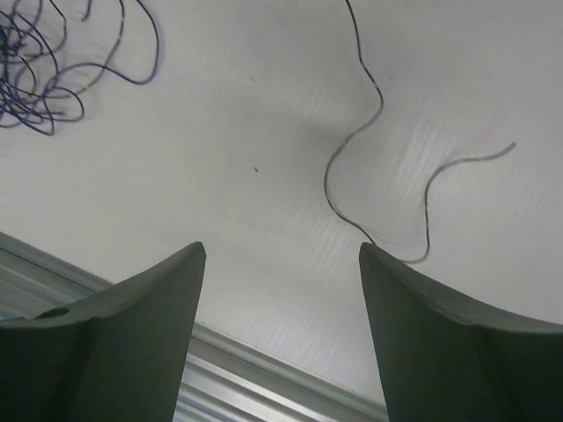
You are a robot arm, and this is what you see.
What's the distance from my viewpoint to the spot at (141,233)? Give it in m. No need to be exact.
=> 0.31 m
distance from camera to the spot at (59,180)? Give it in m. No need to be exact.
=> 0.31 m
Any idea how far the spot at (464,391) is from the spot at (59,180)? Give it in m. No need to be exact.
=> 0.35 m
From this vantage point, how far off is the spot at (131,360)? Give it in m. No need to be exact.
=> 0.08 m
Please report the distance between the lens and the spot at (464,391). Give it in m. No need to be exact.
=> 0.07 m
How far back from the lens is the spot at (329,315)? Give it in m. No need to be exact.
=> 0.30 m
